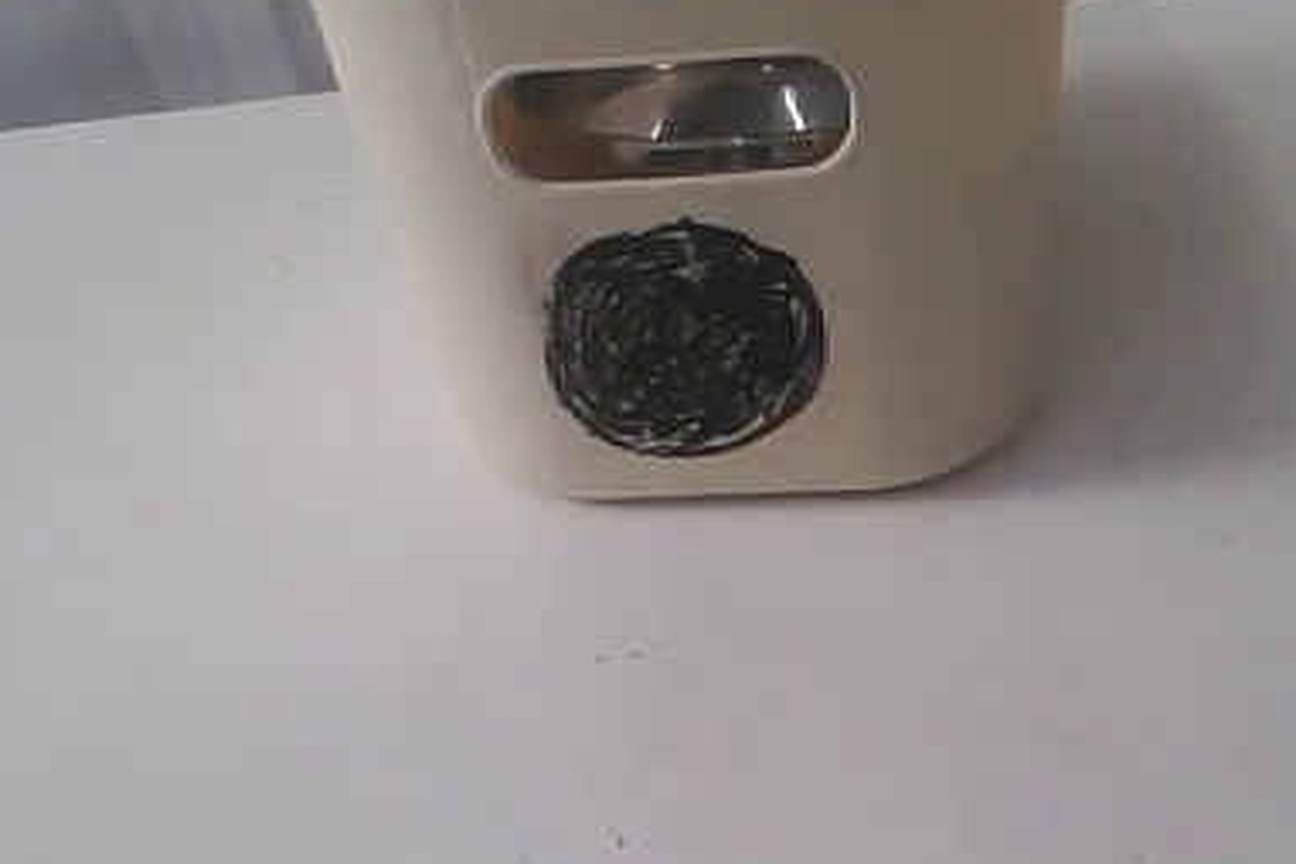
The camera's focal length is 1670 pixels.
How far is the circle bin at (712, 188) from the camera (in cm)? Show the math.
Real size ≈ 15.4 cm
Opposite edges: (382, 200), (1049, 200)
Size in the image = 1049 − 382 = 667 px
Distance from the camera = focal length × real size ÷ size in the image = 1670 × 15.4 ÷ 667 = 38.6 cm
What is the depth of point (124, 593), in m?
0.431
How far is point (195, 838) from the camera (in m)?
0.356
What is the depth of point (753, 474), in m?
0.420
